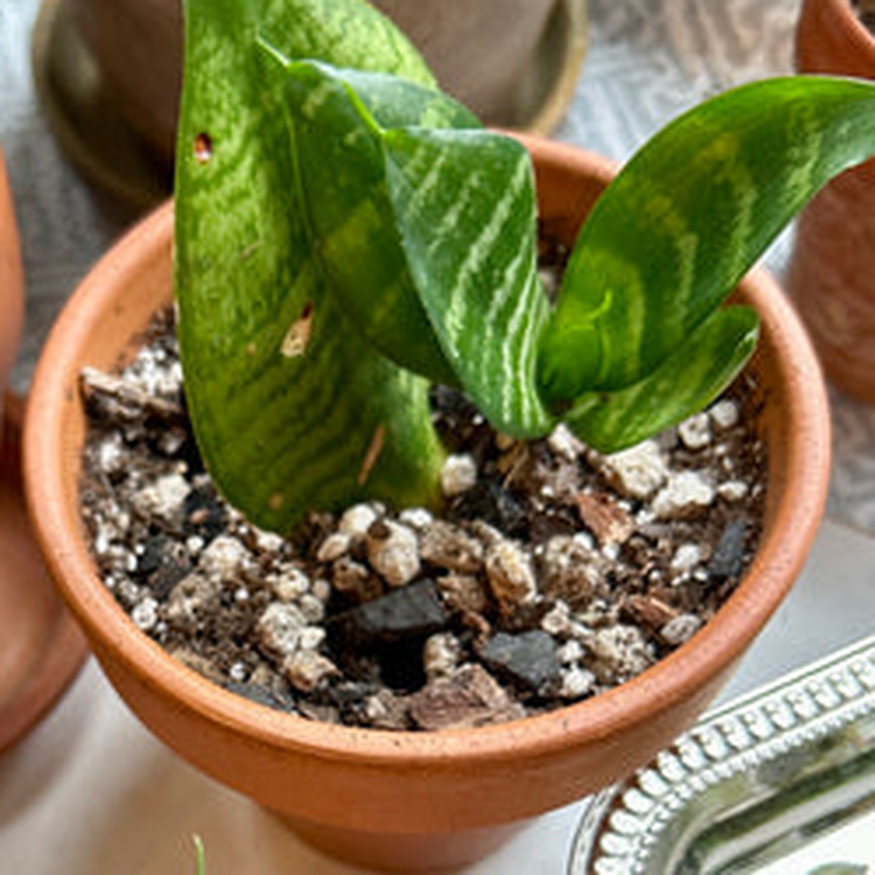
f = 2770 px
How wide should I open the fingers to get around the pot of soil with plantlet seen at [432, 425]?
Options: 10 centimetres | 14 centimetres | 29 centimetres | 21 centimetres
10 centimetres
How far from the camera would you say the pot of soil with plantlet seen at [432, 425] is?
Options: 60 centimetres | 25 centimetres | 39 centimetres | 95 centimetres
39 centimetres
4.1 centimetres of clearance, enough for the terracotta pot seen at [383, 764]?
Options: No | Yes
No
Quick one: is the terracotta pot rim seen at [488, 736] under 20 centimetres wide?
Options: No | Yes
Yes
